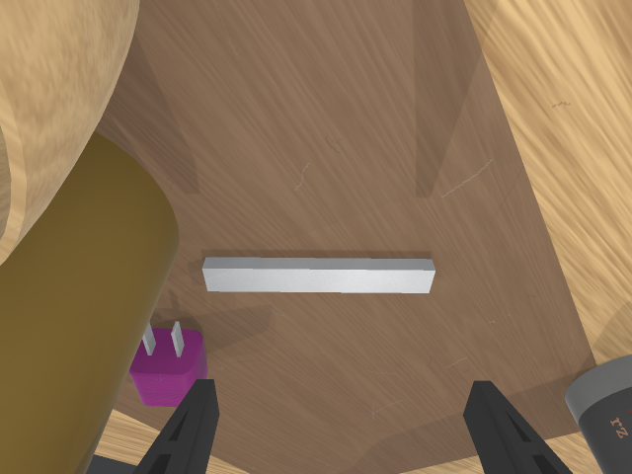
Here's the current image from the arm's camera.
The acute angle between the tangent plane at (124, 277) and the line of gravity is 0 degrees.
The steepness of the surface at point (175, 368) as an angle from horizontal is 90 degrees.
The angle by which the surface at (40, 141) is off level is 86 degrees.
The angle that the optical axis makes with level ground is 50 degrees.
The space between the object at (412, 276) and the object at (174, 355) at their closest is 22 mm.
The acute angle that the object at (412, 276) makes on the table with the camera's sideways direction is 1 degree.
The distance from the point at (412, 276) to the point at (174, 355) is 110 mm.
